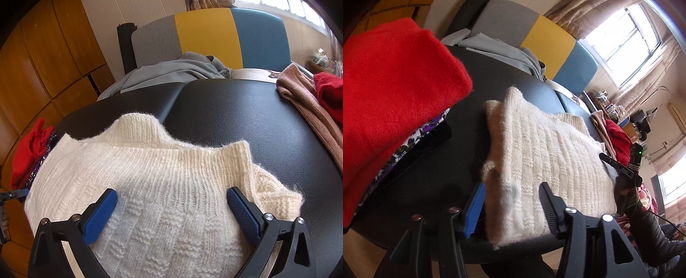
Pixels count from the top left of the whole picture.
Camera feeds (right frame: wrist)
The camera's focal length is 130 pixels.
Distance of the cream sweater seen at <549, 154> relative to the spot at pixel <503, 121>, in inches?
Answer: Roughly 3.2 in
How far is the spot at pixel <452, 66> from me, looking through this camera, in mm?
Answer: Roughly 98 mm
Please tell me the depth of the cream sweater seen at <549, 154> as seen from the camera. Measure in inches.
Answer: Roughly 7.6 in
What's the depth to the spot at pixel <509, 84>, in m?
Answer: Roughly 0.328 m
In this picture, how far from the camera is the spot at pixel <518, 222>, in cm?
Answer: Roughly 12.2 cm
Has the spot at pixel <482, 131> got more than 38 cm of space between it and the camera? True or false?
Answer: False
